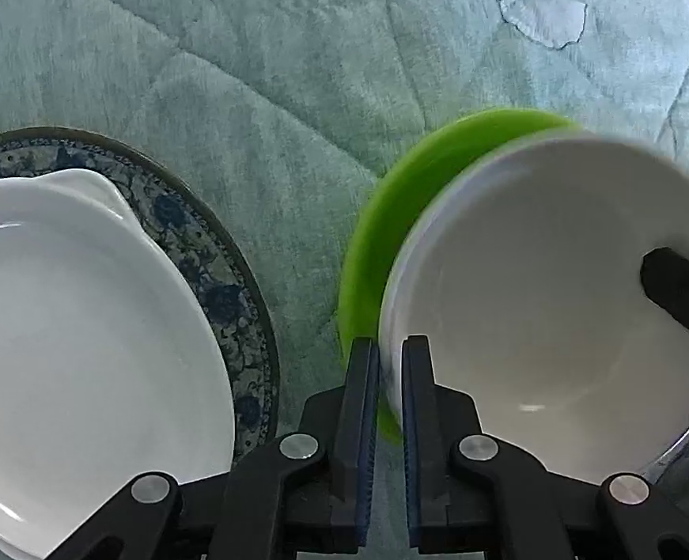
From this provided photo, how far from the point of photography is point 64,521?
15.7cm

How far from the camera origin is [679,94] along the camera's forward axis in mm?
209

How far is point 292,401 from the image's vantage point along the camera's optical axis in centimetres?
18.9

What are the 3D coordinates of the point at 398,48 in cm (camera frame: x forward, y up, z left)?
(17.7, 9.2, -2.0)

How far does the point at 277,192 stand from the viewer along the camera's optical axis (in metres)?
0.177

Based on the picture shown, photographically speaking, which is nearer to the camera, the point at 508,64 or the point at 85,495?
the point at 85,495

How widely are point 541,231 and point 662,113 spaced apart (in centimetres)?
15.3

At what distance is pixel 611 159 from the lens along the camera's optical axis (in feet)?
0.398

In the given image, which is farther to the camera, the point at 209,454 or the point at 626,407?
the point at 209,454

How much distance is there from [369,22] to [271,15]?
3.9cm

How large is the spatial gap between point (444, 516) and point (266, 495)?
0.088ft

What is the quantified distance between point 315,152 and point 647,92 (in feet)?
0.584

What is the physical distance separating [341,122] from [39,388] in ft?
0.515

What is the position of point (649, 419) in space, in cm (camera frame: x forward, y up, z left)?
(13.3, -4.9, -9.8)

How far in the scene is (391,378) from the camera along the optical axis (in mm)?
124

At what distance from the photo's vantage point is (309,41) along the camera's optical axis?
0.170 meters

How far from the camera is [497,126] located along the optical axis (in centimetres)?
13.6

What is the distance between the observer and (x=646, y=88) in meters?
0.204

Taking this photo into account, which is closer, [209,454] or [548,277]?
[548,277]

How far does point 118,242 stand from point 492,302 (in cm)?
11.5

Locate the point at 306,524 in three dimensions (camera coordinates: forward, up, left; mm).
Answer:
(69, -38, 7)
